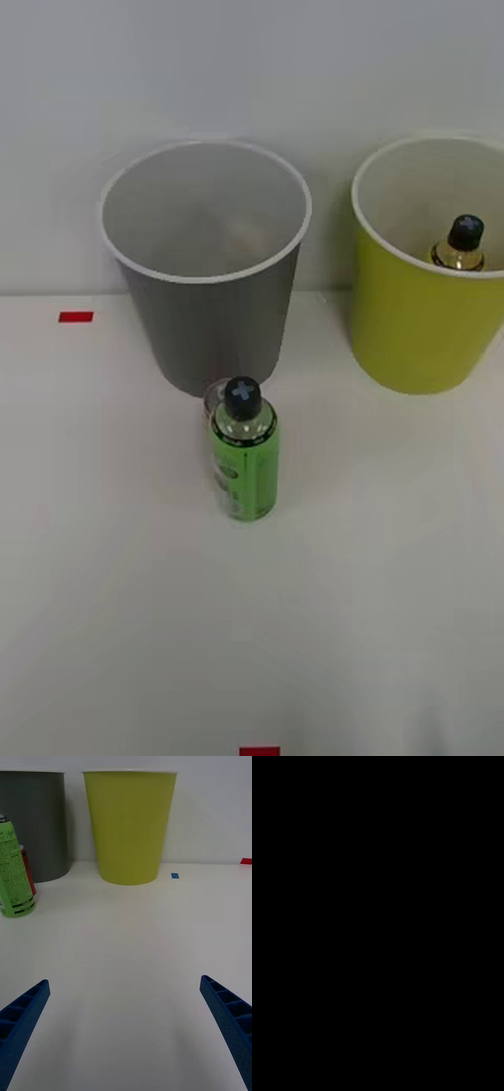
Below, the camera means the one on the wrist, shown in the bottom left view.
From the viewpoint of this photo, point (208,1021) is 22.6 cm away.
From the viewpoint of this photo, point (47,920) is 38.3 cm away.
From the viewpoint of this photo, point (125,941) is 33.6 cm away.
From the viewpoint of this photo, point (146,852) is 46.9 cm away.
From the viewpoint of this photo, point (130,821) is 41.7 cm away.
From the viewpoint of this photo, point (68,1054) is 19.8 cm away.
